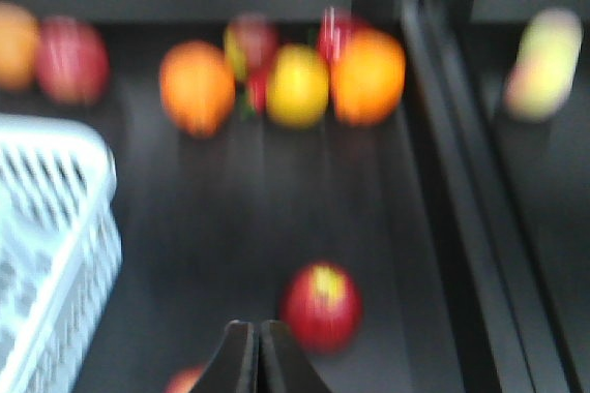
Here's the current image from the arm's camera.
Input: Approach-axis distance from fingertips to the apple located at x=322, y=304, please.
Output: 289 millimeters
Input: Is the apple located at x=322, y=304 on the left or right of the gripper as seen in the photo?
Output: right
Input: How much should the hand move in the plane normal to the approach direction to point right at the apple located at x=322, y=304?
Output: right by 55 millimeters, down by 147 millimeters
